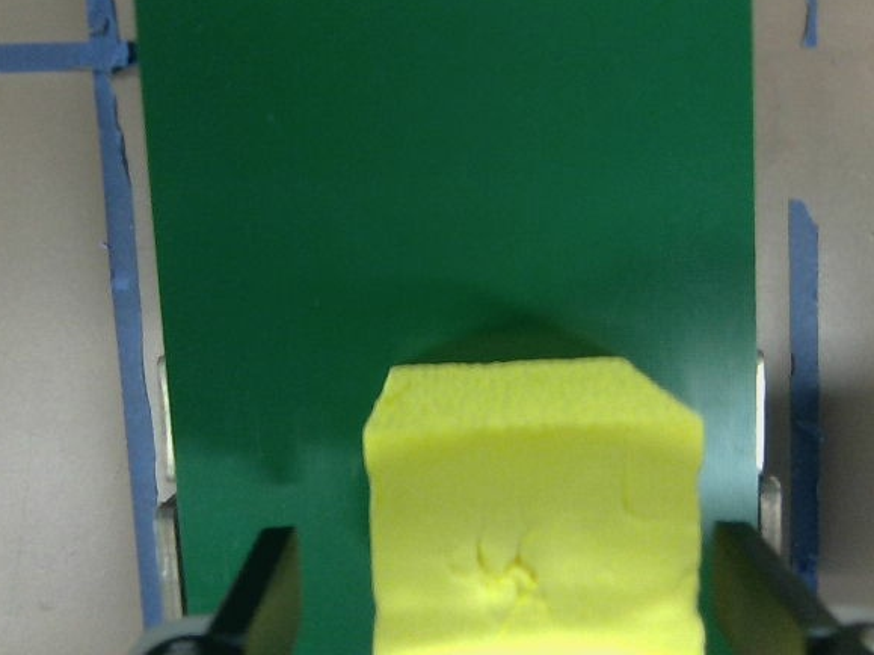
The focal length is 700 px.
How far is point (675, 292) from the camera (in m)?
0.173
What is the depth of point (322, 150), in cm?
17.2
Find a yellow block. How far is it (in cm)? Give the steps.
Location: (532, 518)
Edges: (370, 509), (699, 504)
Apparent span = √((699 − 370)² + (509 − 504)²) = 329 px
Physical span ≈ 6.3 cm
Distance = focal length × physical span ÷ apparent span = 700 × 6.3 ÷ 329 = 13.4 cm
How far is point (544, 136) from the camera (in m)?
0.170
